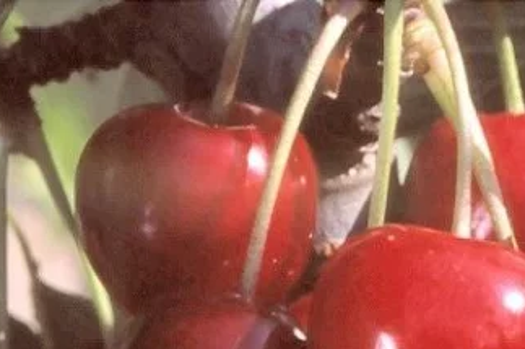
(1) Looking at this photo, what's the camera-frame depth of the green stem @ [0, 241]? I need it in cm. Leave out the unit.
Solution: 23.3
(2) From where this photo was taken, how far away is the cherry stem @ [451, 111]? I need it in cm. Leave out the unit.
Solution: 21.2
